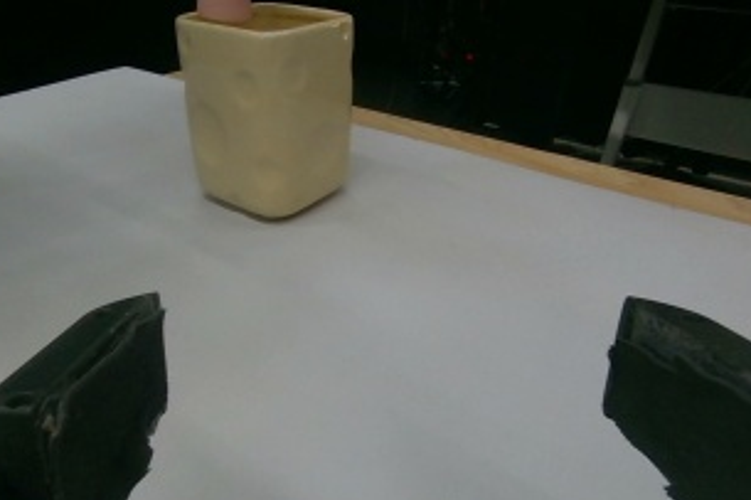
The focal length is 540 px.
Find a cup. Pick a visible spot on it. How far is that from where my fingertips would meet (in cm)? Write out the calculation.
Where the fingertips would meet: at (373, 326), depth ~ 11.2 cm
Cup: at (267, 104), depth ~ 28.8 cm
Ahead = object depth - fingertip depth = 28.8 - 11.2 = 17.6 cm
Right of the fingertips ~ -4.3 cm
Down from the fingertips ~ -10.9 cm
Straight-line distance = sqrt(ahead**2 + right**2 + down**2) = sqrt(17.6**2 + (-4.3)**2 + (-10.9)**2) = 21.1 cm
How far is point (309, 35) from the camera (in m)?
0.28
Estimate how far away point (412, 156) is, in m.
0.42
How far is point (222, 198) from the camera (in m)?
0.34
